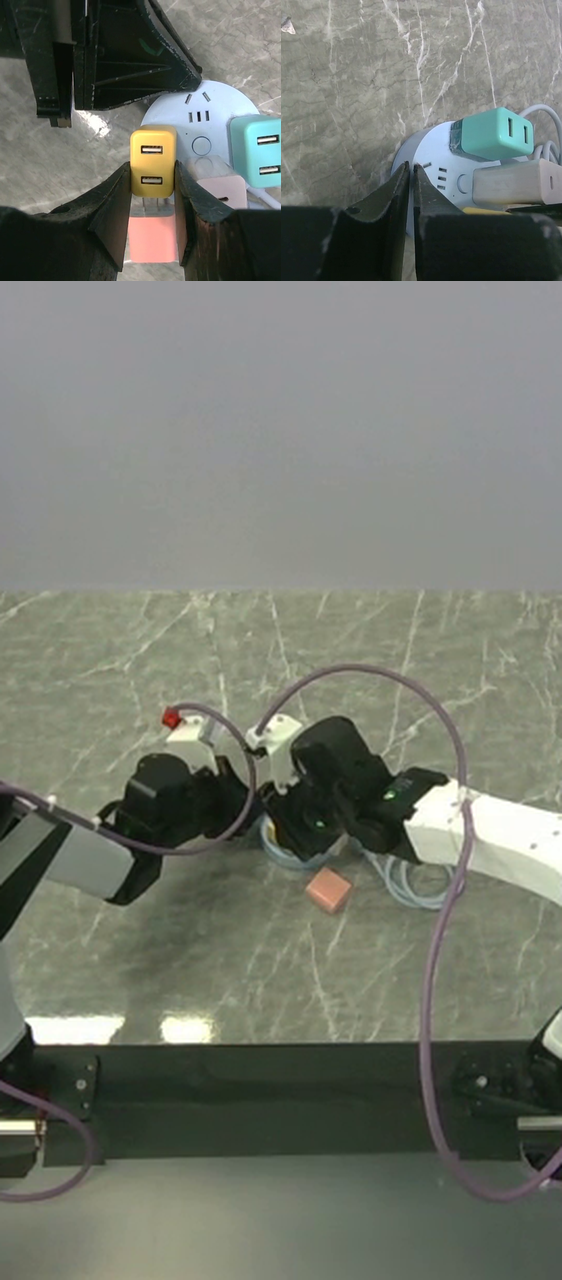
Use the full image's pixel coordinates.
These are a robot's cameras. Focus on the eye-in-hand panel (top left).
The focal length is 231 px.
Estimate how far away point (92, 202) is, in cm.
8.2
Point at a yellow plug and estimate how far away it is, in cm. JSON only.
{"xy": [152, 158], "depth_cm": 13.3}
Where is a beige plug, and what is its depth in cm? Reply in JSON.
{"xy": [221, 184], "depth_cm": 12.5}
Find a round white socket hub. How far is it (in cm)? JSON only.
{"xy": [215, 99], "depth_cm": 17.2}
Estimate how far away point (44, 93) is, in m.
0.10
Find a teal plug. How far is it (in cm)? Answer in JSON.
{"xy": [260, 151], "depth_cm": 13.2}
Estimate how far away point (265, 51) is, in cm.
19.4
